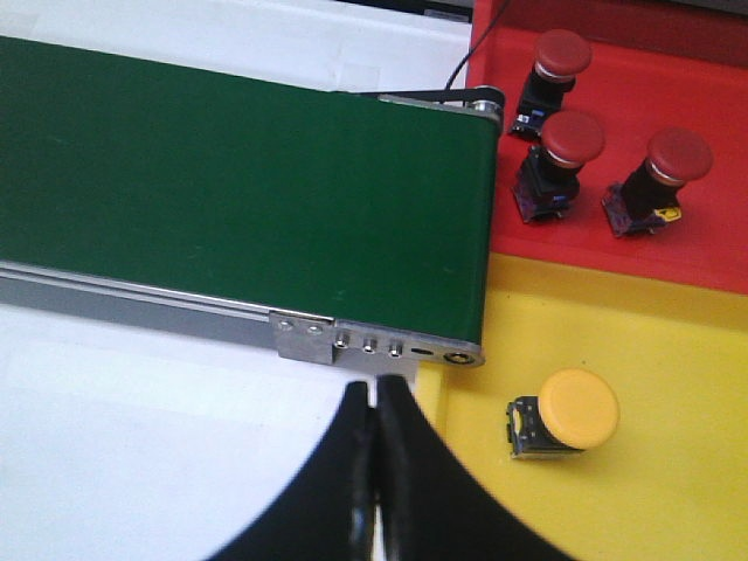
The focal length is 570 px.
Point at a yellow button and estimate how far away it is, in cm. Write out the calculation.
Location: (577, 403)
Edge pixels: (552, 434), (604, 382)
Span in pixels = sqrt((604 - 552)^2 + (434 - 382)^2) = 74 px
Physical span: about 3.7 cm
Depth = focal length * physical span / span in pixels = 570 * 3.7 / 74 = 28.5 cm
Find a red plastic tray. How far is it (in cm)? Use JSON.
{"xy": [639, 92], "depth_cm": 47.3}
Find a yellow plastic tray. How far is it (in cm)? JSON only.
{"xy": [660, 493], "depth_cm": 33.2}
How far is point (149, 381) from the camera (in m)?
0.34
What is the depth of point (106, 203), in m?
0.32
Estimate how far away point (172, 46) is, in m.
0.46
